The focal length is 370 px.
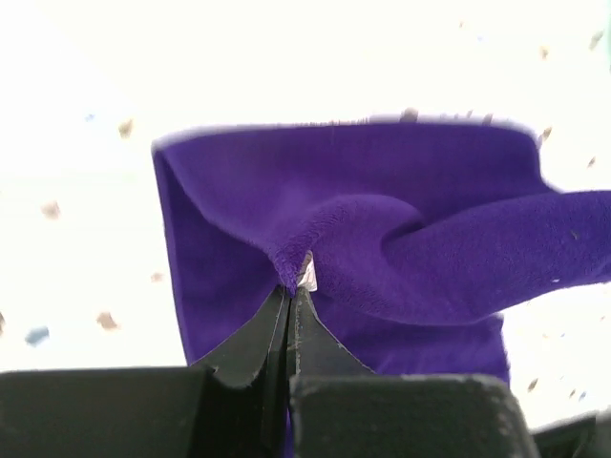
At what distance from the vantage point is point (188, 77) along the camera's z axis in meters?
0.235

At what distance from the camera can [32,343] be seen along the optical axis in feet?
0.772

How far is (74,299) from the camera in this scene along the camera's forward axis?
0.782 feet

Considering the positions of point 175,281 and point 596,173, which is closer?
point 175,281

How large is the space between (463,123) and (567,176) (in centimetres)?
14.7

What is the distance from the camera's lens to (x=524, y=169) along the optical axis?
333 mm

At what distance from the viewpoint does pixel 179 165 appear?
0.234 m

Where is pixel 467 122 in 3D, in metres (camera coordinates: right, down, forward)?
(0.129, -0.091, 0.307)

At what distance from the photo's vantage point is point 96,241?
23.6 cm

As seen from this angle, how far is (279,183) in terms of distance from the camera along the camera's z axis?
0.245 meters

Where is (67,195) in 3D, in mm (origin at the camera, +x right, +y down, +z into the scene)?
(-149, -23, 225)

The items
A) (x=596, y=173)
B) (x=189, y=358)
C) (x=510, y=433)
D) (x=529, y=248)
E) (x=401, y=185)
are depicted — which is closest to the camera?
(x=510, y=433)

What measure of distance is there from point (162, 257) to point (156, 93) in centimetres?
10.5

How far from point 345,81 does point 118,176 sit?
168mm

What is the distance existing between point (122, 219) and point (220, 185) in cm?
6.8

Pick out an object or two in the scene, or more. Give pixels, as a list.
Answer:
- purple towel (383,248)

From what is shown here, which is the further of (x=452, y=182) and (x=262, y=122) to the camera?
(x=452, y=182)

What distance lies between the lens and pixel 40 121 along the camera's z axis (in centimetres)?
21.3
